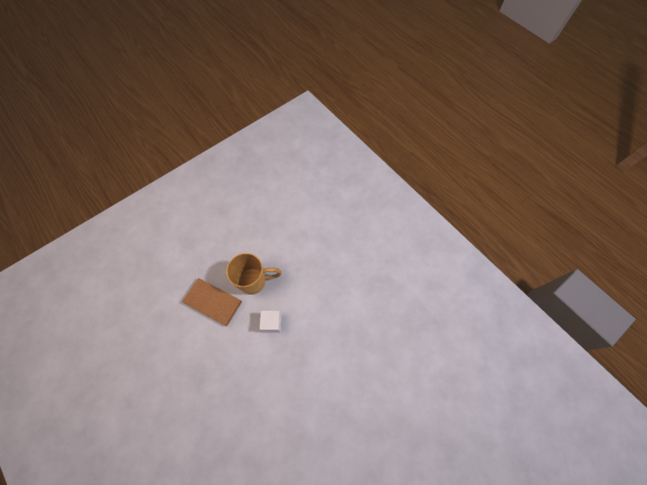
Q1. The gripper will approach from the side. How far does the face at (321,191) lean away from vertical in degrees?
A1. ~90°

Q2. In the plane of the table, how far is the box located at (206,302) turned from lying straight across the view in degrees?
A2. ~27°

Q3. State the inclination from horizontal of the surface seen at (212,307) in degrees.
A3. ~0°

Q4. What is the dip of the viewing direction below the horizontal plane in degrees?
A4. ~67°

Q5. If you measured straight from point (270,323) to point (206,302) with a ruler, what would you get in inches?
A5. ~7.1 inches

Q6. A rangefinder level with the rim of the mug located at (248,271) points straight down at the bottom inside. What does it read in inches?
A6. ~3.6 inches

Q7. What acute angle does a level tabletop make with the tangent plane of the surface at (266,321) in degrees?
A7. ~0°

